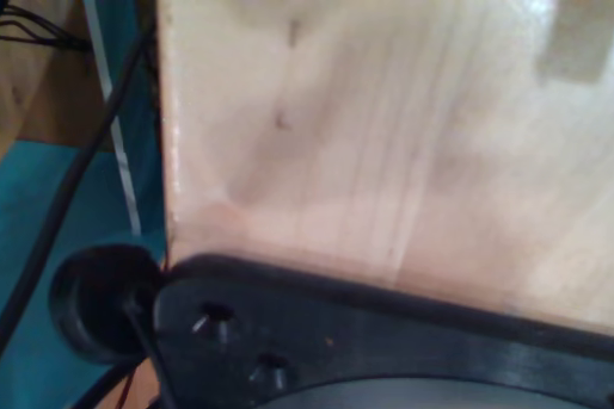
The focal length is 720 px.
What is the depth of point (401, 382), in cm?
14.4
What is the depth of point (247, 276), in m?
0.137
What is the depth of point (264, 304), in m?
0.139
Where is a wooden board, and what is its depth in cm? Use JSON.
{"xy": [449, 149], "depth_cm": 11.1}
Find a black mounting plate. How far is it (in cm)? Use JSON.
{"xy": [253, 333], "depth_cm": 14.6}
